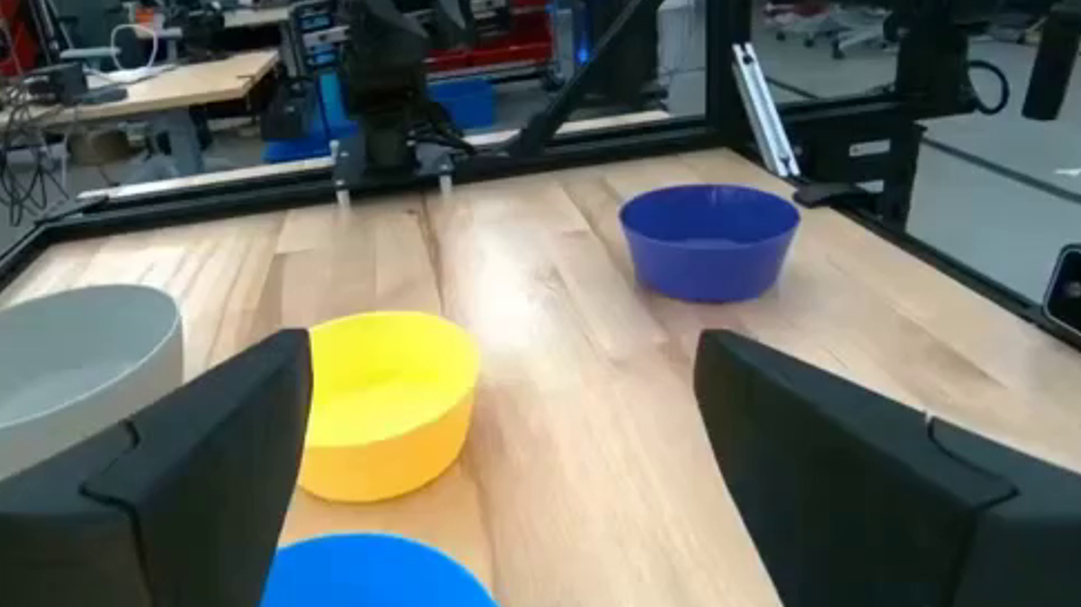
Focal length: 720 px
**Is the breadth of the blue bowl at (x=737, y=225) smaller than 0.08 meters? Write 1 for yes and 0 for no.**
0

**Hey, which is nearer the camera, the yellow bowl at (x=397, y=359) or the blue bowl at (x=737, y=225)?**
yellow bowl

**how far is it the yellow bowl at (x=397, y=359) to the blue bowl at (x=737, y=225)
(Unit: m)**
0.274

